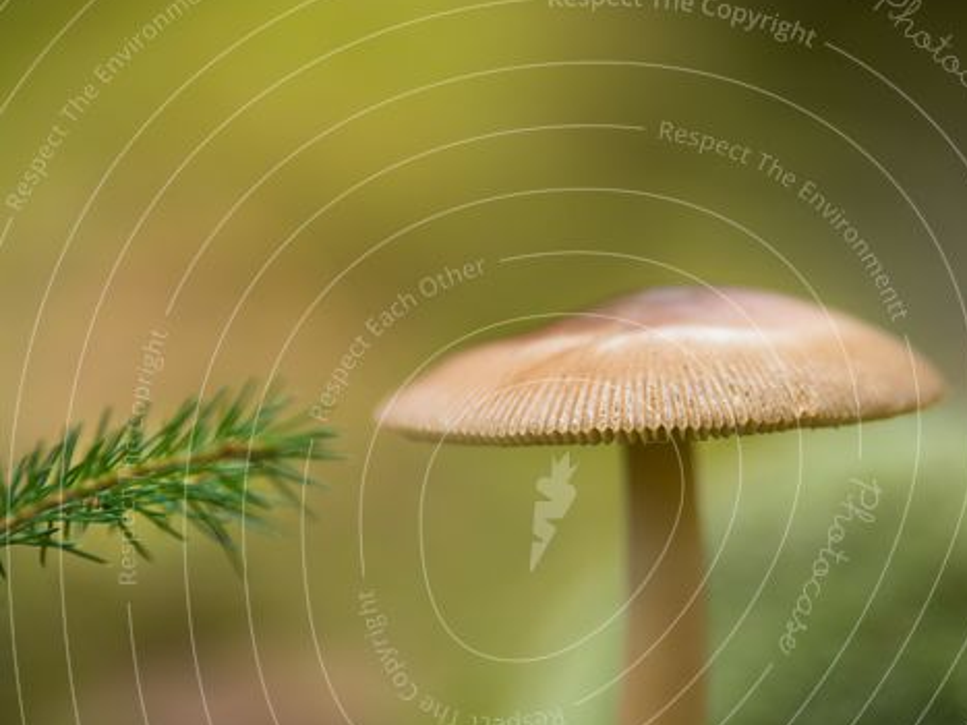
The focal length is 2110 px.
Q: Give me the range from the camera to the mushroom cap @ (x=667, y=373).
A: 23.0 cm.
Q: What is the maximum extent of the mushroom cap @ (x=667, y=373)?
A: 6.0 cm.
